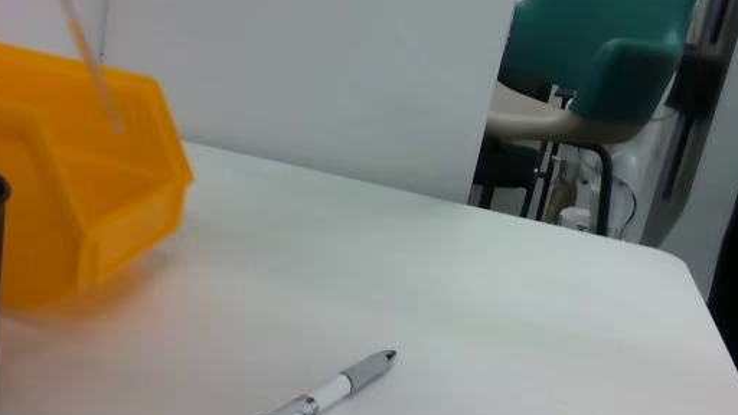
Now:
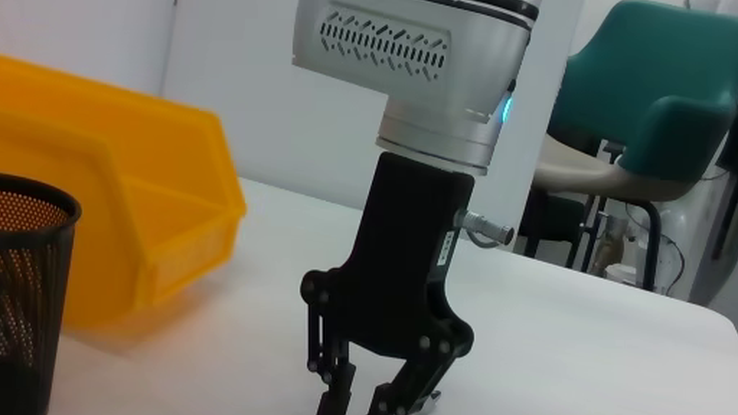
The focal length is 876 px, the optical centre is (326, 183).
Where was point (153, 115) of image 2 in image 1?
[88, 83]
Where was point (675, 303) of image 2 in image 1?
[629, 247]
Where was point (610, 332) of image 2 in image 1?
[566, 280]
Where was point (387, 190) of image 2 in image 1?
moved
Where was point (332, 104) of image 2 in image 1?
[278, 62]
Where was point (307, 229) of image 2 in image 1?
[259, 192]
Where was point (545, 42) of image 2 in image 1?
out of view
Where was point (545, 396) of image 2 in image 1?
[504, 350]
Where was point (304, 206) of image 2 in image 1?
[255, 168]
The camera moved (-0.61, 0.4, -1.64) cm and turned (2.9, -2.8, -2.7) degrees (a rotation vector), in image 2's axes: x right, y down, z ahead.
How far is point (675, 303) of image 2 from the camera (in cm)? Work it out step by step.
Same point in image 1: (629, 247)
Lens distortion: small
Corrected for the turn = (629, 247) rotated by (-2.9, 2.8, 2.7) degrees = (675, 309)
Disparity in y = 309 − 303 = 6 px, too small to triangulate
Estimated depth ≈ 81.1 cm
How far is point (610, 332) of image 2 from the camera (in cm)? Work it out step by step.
Same point in image 1: (566, 280)
Lens distortion: small
Corrected for the turn = (566, 280) rotated by (-2.9, 2.8, 2.7) degrees = (609, 339)
Disparity in y = 339 − 332 = 7 px, too small to triangulate
Estimated depth ≈ 70.1 cm
